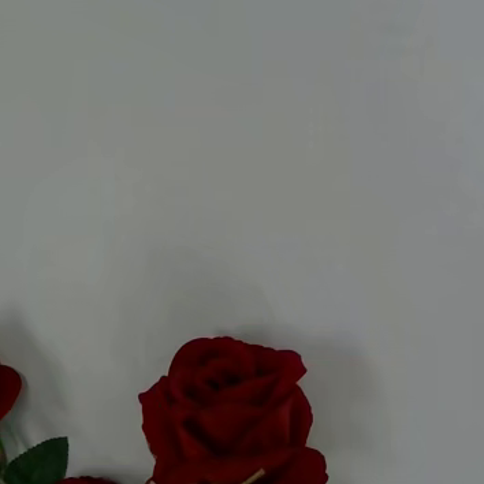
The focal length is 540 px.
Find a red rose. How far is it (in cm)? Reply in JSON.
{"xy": [219, 412], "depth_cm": 24.0}
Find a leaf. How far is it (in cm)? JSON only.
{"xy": [41, 466], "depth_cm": 33.7}
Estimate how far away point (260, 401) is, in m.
0.25
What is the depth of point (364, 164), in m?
0.24
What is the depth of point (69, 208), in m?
0.29
